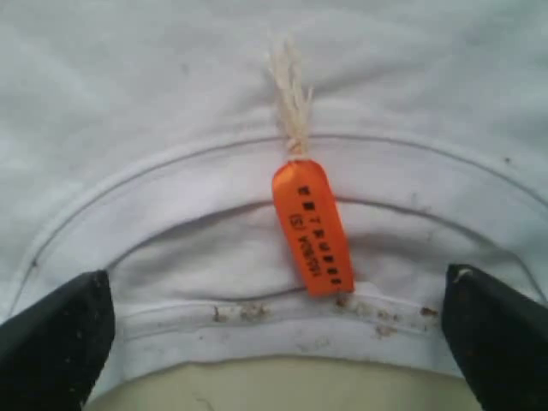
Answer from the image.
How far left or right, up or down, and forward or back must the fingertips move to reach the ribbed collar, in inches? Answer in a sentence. To touch the ribbed collar, the robot must shift its gripper 0.8 inches to the left, 0.6 inches down and 0.4 inches forward.
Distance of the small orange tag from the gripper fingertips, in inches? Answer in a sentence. The small orange tag is located 1.0 inches from the end effector's fingertips.
